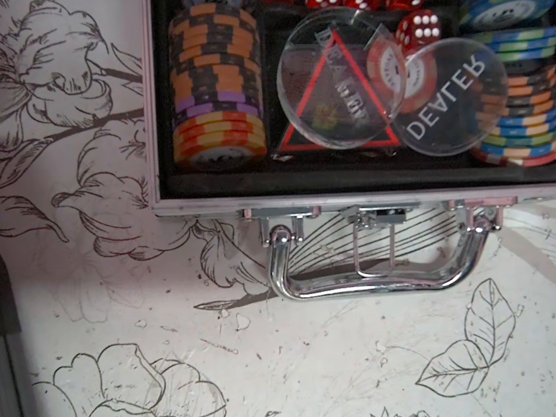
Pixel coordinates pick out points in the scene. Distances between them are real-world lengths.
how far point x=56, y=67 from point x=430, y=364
Around 23.0 cm.
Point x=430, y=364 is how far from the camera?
Around 20.1 cm.
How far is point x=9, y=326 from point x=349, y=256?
Around 15.7 cm.
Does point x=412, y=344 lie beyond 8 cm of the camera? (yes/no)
Yes.
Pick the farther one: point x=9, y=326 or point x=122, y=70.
Point x=122, y=70.
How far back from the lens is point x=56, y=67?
Around 18.8 cm.
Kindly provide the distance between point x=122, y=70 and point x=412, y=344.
Around 19.3 cm.
